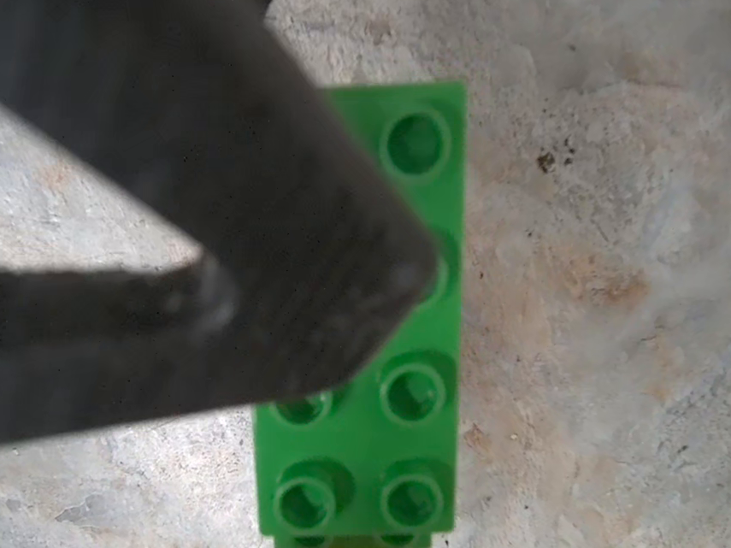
**Question:** Tell me whether the surface at (390, 13) is closer to the camera than the seemingly unheld green brick at (412, 399). True or false?
**Answer:** False.

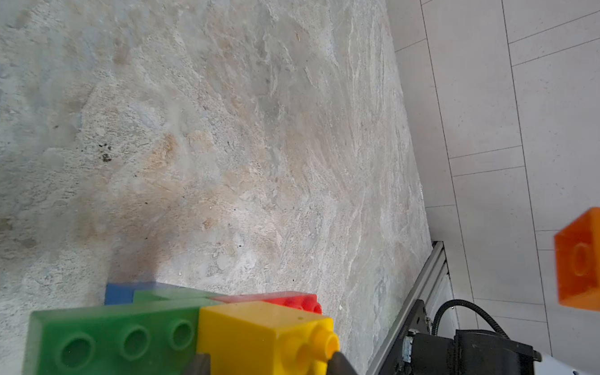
**Question:** Tell me whether the surface at (581, 344) is closer to the camera than the long green brick at (102, 358). True or false?
**Answer:** False.

